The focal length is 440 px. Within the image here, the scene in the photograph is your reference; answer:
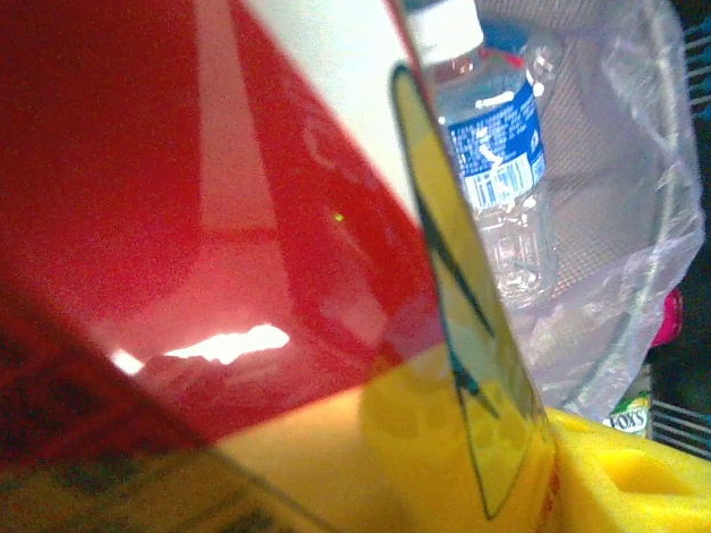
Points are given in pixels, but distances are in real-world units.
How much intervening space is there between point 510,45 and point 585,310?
14.7 cm

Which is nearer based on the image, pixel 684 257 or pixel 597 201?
pixel 684 257

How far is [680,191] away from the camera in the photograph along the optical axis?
21.4 cm

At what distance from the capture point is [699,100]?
579 mm

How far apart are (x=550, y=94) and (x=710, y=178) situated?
0.495 meters

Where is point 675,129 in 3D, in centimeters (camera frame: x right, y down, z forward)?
(15.8, -6.7, 21.6)

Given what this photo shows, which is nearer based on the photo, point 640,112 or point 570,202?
point 640,112

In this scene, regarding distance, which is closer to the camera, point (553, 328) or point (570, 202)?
point (553, 328)

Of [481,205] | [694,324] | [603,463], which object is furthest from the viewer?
[694,324]

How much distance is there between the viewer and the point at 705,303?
1.989 ft

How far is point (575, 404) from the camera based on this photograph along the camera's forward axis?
0.196 metres

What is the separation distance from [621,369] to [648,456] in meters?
0.153

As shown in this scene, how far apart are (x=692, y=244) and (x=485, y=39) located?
0.487 ft

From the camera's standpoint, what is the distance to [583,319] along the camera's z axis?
209 mm

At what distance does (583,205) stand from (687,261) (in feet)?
0.187

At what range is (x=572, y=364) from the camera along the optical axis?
202mm

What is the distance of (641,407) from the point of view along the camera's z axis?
2.122 feet

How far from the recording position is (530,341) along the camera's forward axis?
0.715 ft

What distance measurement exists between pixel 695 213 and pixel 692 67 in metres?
0.523

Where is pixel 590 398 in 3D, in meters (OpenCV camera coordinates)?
(0.104, 0.059, 0.195)

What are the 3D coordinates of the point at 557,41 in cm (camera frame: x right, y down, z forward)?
(10.5, -11.7, 22.7)

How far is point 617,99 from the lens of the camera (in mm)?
218

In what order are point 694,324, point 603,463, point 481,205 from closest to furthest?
1. point 603,463
2. point 481,205
3. point 694,324
